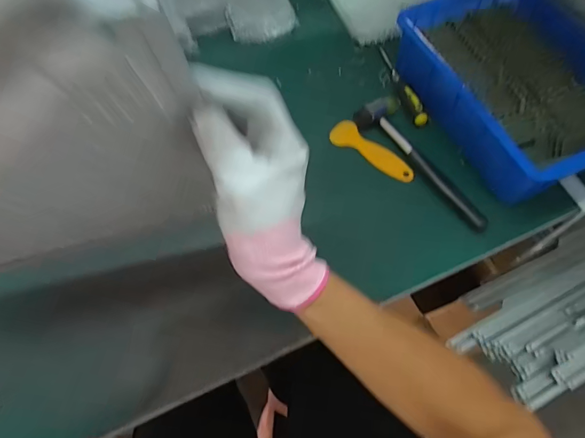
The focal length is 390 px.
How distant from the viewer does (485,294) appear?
601mm

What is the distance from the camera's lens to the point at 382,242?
532 mm

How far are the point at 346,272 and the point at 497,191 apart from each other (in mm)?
224

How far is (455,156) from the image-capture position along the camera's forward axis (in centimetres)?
50.4

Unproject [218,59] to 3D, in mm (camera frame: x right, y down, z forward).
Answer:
(-107, -234, 589)

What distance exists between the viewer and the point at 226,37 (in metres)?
0.598

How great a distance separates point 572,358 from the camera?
50.3 cm

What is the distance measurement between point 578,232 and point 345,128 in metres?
0.437

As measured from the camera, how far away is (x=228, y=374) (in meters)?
0.410

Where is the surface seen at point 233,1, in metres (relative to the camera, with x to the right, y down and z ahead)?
(-0.087, -0.329, 0.603)

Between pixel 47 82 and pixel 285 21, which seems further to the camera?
pixel 285 21

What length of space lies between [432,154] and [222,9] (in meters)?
0.380

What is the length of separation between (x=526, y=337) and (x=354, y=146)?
0.370 m

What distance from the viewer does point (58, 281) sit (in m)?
0.439

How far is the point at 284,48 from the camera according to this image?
590mm

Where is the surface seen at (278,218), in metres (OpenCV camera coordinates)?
(-0.008, 0.000, 0.247)

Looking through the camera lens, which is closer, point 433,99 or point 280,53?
point 433,99

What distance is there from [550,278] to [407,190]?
0.946 ft

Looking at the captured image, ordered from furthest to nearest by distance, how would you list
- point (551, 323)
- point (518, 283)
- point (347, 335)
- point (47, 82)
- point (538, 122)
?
point (518, 283)
point (551, 323)
point (538, 122)
point (347, 335)
point (47, 82)

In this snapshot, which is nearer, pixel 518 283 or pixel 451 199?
pixel 451 199

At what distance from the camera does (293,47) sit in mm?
590

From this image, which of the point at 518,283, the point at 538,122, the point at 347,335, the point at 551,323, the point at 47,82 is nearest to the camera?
the point at 47,82

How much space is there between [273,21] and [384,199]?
0.322 meters
